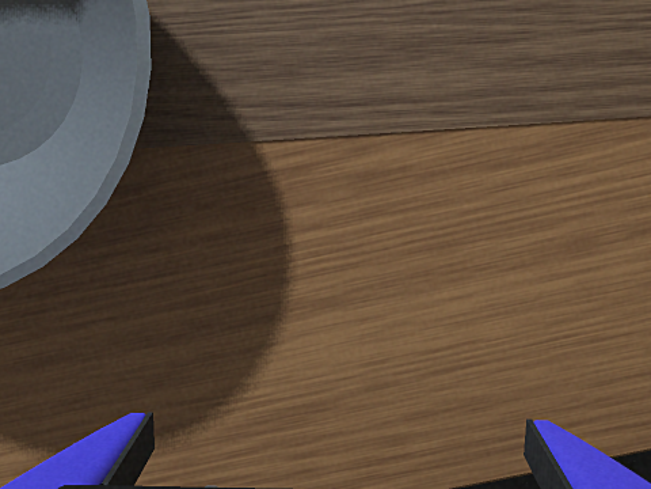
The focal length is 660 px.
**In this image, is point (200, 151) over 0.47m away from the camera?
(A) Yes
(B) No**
(B) No

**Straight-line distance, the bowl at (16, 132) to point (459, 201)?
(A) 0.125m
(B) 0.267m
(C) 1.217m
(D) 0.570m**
(A) 0.125m

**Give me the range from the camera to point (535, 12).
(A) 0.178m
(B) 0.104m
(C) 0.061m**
(A) 0.178m

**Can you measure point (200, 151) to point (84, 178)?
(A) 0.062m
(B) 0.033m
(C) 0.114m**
(B) 0.033m

